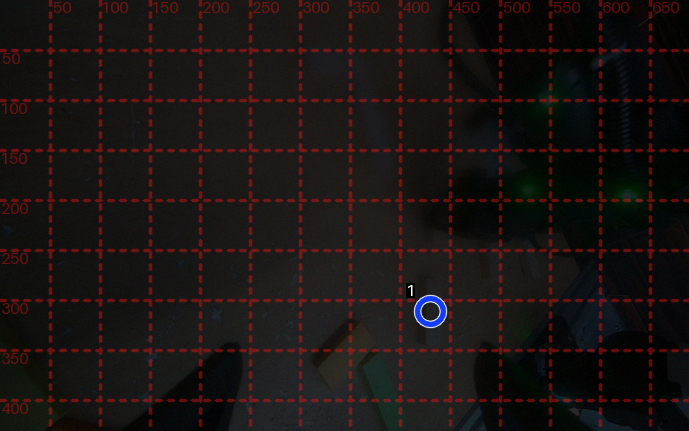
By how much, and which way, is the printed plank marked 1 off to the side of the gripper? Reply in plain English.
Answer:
Seen from the wrist camera, the printed plank marked 1 is offset from the fingertips by 9.7 cm right.
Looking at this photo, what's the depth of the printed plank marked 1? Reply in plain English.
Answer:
The z-distance from the camera to the printed plank marked 1 is 30.2 cm.
